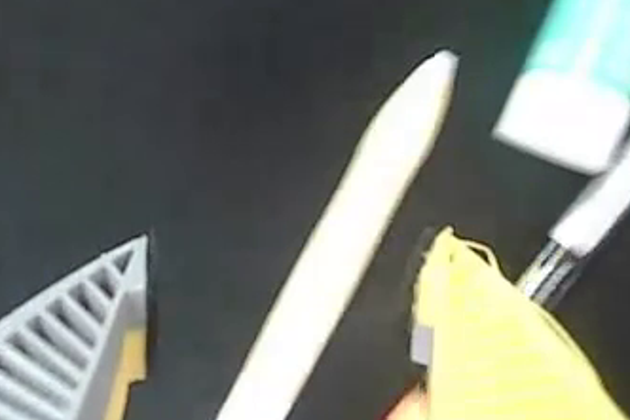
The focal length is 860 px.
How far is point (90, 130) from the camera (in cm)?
16.8
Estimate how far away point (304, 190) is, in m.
0.169
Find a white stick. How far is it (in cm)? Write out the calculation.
Pixel: (397, 141)
Opposite edges: (281, 292), (336, 322)
Apparent size = √((336 − 281)² + (322 − 292)²) = 63 px
Actual size ≈ 1.3 cm
Depth = focal length × actual size / apparent size = 860 × 1.3 / 63 = 17.7 cm
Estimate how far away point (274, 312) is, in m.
0.169
